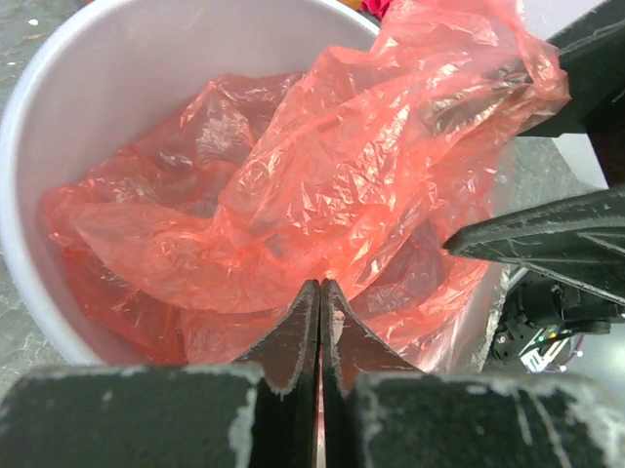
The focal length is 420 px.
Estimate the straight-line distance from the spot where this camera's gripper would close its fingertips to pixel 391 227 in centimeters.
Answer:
3.4

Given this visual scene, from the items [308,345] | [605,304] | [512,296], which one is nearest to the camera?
[308,345]

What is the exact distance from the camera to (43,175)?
0.187 meters

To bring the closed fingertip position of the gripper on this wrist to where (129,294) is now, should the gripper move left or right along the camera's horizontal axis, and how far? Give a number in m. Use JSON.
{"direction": "left", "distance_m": 0.090}

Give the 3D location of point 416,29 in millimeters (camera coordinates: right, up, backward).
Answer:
(39, 77, -156)

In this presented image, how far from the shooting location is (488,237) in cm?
13.0

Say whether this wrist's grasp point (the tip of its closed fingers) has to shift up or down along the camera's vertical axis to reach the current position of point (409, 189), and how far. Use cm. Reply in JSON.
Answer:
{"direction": "up", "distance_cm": 3.5}

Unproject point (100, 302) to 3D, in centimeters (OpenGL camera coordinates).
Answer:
(-9.7, -3.1, -19.5)

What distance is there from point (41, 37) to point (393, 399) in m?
0.554

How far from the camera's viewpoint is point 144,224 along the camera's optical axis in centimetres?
18.8

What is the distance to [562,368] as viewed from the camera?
58.9 cm

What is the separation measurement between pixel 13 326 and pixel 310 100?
0.364 meters

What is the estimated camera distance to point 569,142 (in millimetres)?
721

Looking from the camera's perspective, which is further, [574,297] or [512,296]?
[512,296]

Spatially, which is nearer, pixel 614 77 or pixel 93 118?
pixel 614 77

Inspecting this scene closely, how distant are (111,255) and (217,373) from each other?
16.5 cm

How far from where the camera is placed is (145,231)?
186mm

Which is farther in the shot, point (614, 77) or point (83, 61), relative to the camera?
point (83, 61)

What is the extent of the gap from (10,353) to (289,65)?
34.2cm

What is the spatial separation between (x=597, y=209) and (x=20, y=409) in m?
0.132

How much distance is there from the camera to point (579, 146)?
2.354ft

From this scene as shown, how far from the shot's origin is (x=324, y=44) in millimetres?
271

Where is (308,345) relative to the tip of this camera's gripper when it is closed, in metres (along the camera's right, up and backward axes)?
(-0.004, -0.005, 0.060)

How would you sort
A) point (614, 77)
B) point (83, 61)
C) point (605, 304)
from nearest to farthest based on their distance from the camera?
point (614, 77) → point (83, 61) → point (605, 304)

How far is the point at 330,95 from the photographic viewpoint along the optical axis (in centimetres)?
16.7

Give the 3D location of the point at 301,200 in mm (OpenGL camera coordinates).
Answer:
(-4, 13, -160)

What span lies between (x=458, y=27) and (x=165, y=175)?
0.189 m
